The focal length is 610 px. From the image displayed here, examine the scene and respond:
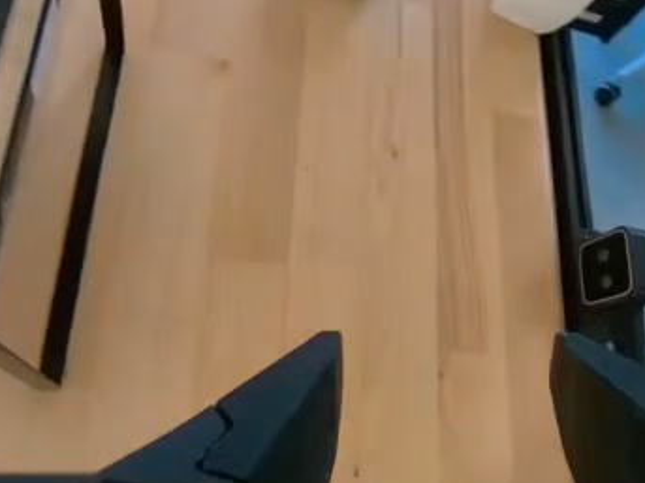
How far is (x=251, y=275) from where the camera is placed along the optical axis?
349 millimetres

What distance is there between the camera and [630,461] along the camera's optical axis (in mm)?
73

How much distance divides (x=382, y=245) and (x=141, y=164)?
14.7 centimetres

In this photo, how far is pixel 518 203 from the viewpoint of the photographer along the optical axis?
1.359 ft

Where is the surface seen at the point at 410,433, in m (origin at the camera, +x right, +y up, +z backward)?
(0.051, -0.109, -0.341)

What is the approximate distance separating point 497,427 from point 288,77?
256mm

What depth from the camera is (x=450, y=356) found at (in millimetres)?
363

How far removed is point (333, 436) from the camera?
0.313 feet

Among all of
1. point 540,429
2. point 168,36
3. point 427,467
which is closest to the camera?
point 427,467

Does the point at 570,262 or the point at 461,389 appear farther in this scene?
the point at 570,262

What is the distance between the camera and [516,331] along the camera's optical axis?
38.0 centimetres

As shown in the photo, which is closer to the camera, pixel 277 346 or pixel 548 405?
pixel 277 346

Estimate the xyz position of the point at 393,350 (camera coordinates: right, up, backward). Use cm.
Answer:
(4.3, -6.4, -35.5)

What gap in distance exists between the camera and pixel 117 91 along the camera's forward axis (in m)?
0.368

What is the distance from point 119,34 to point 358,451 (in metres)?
0.271

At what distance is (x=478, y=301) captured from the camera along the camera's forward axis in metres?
0.380

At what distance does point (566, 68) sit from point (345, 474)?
13.91 inches

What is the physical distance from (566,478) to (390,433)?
118 mm

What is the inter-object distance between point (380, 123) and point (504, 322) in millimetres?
155

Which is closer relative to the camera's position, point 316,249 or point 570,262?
point 316,249

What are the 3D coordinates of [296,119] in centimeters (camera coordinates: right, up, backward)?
(-1.5, 7.7, -39.1)

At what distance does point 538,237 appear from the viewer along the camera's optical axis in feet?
1.343

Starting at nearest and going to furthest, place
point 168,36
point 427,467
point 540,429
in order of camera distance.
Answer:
point 427,467, point 540,429, point 168,36
